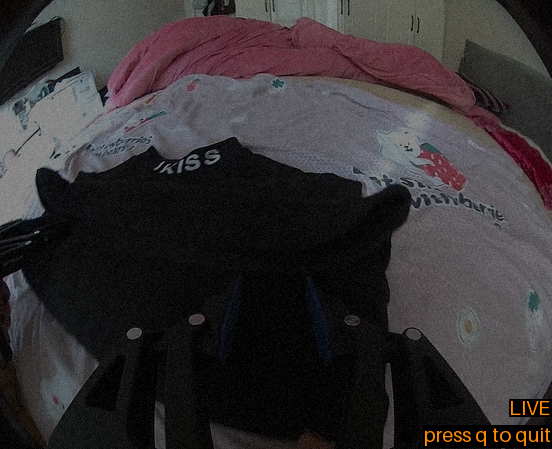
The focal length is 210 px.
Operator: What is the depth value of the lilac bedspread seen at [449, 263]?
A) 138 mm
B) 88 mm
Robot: A
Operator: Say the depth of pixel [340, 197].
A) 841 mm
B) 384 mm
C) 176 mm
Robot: C
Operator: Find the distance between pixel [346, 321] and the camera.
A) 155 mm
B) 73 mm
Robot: B
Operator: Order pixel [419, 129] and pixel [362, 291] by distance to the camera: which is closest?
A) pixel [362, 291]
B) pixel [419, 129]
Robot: A
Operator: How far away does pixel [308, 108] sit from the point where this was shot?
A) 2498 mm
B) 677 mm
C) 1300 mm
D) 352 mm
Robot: D
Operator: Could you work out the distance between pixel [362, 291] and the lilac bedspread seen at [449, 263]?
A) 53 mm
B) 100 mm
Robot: B
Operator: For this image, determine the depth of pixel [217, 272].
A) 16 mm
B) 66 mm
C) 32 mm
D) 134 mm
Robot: D
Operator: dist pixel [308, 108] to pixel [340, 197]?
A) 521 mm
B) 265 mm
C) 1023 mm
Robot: B
